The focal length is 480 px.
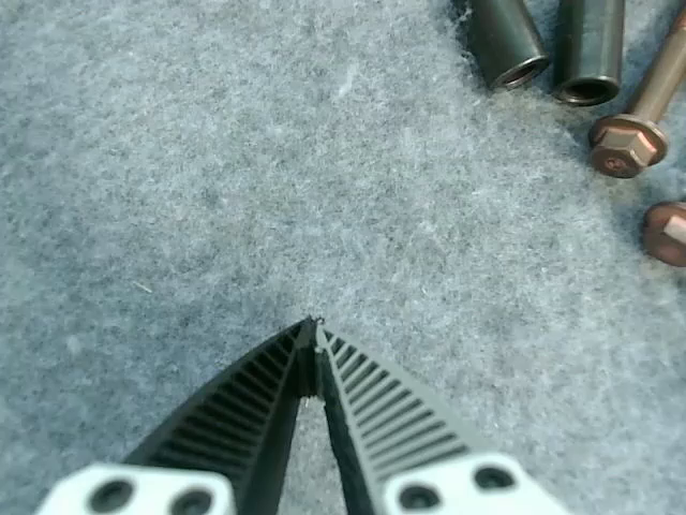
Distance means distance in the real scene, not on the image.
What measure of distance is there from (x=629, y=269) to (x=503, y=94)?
63 mm

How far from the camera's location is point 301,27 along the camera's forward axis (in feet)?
0.490

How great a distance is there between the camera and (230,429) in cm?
8.9

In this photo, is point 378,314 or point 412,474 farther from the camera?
point 378,314

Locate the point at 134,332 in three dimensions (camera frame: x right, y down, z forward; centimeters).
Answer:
(-5.9, 2.1, 13.7)

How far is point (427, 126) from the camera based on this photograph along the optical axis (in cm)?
14.5

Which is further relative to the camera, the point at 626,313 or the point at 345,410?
the point at 626,313

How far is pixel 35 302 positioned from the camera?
5.45 inches

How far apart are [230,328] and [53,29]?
0.356 ft

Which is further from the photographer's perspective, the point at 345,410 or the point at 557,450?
the point at 557,450

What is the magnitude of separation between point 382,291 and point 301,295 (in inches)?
0.91

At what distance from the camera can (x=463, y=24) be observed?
0.475 feet

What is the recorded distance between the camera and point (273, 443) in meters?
0.094

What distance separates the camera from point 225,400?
0.096m

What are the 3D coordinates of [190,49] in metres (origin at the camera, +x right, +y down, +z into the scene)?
(-0.047, -0.064, 0.149)

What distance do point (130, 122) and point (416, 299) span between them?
0.328 ft

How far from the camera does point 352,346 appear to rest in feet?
0.363

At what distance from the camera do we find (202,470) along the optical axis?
0.262 ft

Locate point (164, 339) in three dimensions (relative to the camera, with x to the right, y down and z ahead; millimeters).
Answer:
(-50, 23, 137)

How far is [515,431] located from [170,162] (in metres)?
0.124

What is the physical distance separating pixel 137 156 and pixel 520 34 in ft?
0.375
